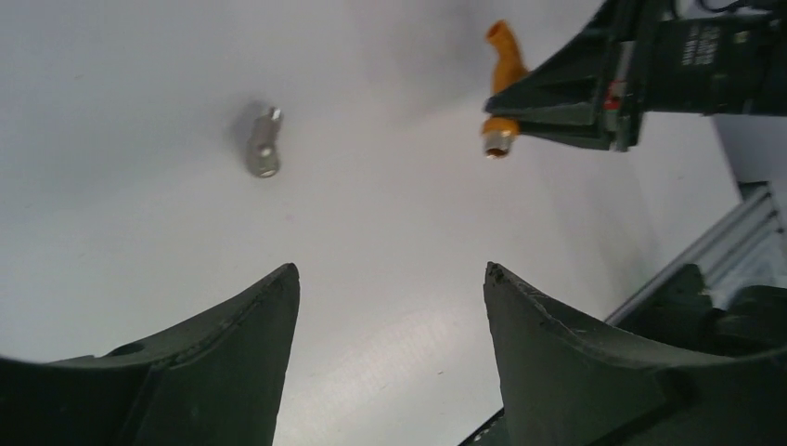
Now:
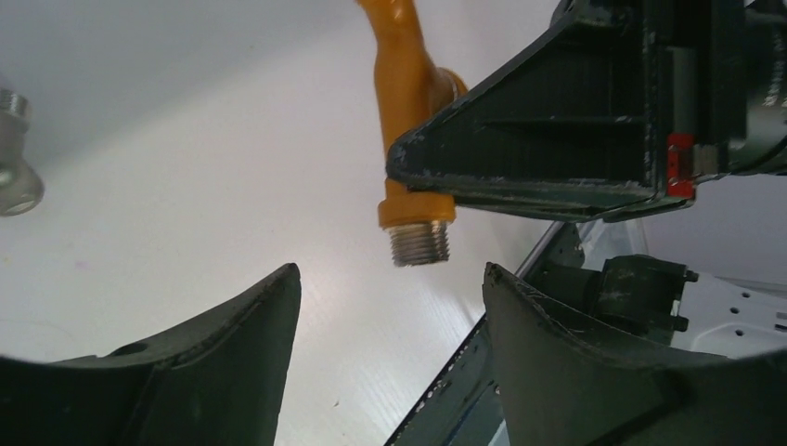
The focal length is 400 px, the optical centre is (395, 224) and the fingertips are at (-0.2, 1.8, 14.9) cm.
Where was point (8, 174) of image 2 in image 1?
[269, 150]
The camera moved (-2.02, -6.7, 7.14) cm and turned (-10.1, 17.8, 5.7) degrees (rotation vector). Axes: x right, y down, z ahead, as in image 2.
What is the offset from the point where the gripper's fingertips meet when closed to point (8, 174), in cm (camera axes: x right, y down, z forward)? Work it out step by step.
Same point in image 1: (269, 150)
Lens distortion: small
Corrected for the turn = (269, 150) rotated by (10.1, -17.8, -5.7) degrees = (87, 76)
Parallax in y = 76 − 174 = -98 px
Pixels from centre = 76 − 224 = -148 px
Depth = (focal length × move down − pixels from centre × move ahead) / parallax = (400 × (-6.7) − (-148) × 7.14) / (-98) = (-2680 − (-1056.72)) / (-98) = -1623.28 / (-98) = 16.6 cm
Right of the camera = (x − centre x) × depth / focal length = (8 − 395) × 16.6 / 400 = -16.1 cm
Down from the camera = (y − centre y) × depth / focal length = (174 − 224) × 16.6 / 400 = -2.1 cm
From the fingertips = (right, down, depth) − fingertips = (-16.1, -2.1, 16.6) − (-0.2, 1.8, 14.9) = (-15.9, -3.9, 1.7) cm
Between the fingers? no
